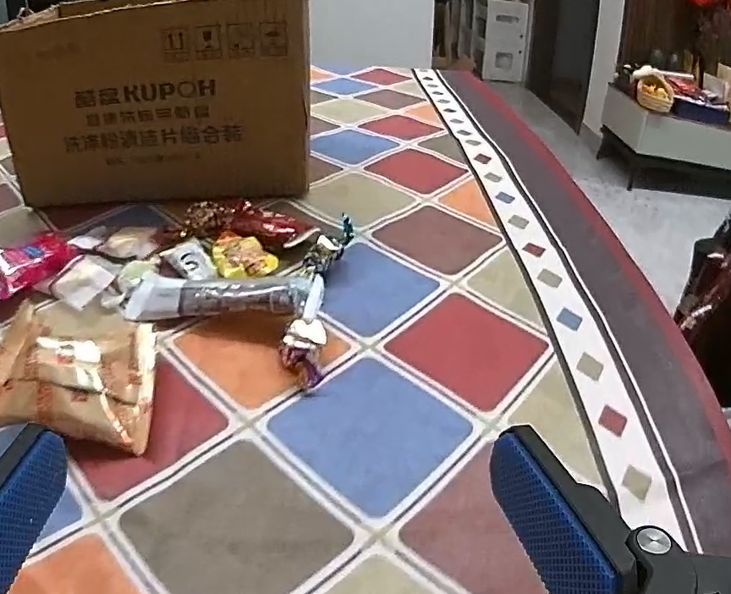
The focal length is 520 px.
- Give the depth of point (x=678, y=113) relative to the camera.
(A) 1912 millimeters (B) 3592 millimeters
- (A) 1912 millimeters
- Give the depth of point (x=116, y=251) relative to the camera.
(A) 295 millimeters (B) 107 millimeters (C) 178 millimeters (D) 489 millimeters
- (A) 295 millimeters
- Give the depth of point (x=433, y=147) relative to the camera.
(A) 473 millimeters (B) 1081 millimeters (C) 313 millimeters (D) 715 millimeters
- (A) 473 millimeters
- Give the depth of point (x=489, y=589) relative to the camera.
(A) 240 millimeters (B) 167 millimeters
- (B) 167 millimeters
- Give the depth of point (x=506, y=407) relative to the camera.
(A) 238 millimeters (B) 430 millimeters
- (A) 238 millimeters
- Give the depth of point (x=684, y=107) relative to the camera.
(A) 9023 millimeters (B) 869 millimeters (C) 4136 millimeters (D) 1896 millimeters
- (D) 1896 millimeters
